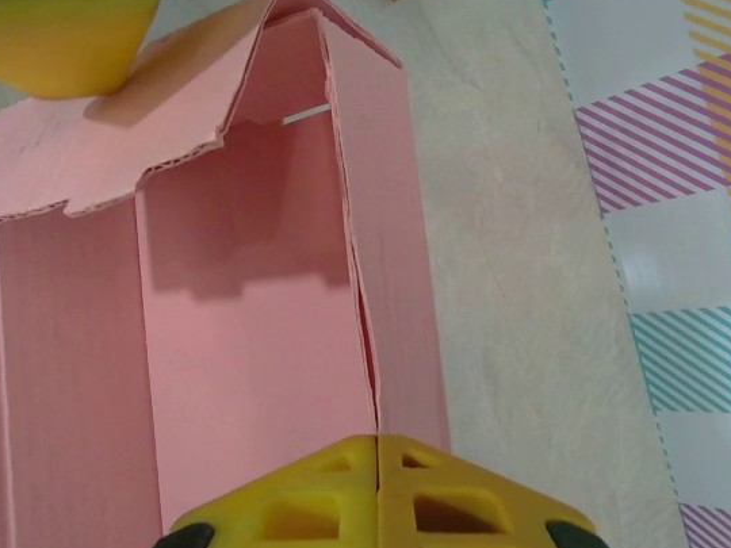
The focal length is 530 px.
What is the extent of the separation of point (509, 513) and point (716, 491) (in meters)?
0.480

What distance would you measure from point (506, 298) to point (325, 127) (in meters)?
0.208

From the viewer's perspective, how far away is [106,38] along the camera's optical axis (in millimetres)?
79

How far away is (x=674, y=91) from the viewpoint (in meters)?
0.368

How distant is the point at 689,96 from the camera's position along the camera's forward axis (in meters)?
0.363

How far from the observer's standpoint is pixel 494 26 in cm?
33.9

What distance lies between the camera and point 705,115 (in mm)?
359

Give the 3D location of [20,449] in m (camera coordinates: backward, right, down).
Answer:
(-0.130, -0.084, 0.043)

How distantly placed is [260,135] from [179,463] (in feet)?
0.323

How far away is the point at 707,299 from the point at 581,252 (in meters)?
0.110

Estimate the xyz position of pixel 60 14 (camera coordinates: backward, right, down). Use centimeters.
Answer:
(-7.3, -4.3, -3.6)

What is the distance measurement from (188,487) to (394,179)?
110 millimetres

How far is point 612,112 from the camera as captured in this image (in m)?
0.402

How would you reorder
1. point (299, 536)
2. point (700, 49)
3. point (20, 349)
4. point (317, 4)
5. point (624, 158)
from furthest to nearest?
point (624, 158) > point (700, 49) > point (20, 349) > point (317, 4) > point (299, 536)

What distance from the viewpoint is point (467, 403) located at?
10.81 inches

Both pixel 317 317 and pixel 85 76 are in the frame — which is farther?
pixel 317 317

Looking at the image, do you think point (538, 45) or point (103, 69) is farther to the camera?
point (538, 45)

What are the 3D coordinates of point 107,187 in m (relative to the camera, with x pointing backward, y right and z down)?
(-0.083, -0.041, -0.014)

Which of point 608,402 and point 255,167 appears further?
point 608,402

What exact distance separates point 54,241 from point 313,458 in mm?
104

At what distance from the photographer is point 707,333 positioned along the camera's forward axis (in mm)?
401

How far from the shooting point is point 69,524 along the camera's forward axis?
5.42 inches

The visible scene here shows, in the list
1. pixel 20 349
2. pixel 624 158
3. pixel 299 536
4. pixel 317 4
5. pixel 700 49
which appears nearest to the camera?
pixel 299 536
